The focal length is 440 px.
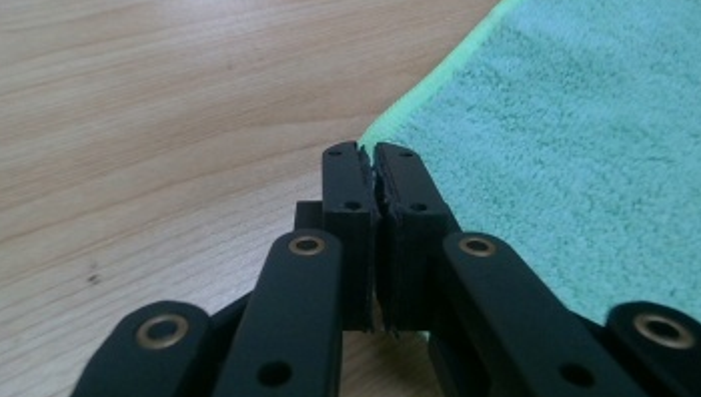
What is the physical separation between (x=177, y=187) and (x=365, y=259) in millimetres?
69

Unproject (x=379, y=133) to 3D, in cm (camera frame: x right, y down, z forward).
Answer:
(0.9, -2.1, 13.7)

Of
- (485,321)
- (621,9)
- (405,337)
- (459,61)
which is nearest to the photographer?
(485,321)

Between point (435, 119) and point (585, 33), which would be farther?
point (585, 33)

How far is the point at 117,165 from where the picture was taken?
0.125 metres

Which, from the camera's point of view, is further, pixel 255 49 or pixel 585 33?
pixel 585 33

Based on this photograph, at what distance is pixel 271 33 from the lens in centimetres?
15.7

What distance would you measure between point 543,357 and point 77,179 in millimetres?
125

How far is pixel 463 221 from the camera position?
120 mm

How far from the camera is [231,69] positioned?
14.7cm

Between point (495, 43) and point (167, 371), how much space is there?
0.163 m

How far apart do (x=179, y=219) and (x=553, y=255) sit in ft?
0.340

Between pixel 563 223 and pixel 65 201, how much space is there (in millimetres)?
141

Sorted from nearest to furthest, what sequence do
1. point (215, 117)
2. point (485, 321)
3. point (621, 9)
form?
point (485, 321) < point (215, 117) < point (621, 9)

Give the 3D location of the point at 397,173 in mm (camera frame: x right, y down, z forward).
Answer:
(10, -6, 97)

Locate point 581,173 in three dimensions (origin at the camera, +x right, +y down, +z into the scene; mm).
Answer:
(73, -8, 139)

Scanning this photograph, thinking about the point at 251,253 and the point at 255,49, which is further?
the point at 255,49

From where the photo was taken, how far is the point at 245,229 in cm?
12.3

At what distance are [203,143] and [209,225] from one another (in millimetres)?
28

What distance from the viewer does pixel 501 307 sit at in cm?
6.3

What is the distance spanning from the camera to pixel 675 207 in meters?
0.137

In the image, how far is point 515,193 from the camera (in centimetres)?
13.0

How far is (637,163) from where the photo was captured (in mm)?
147
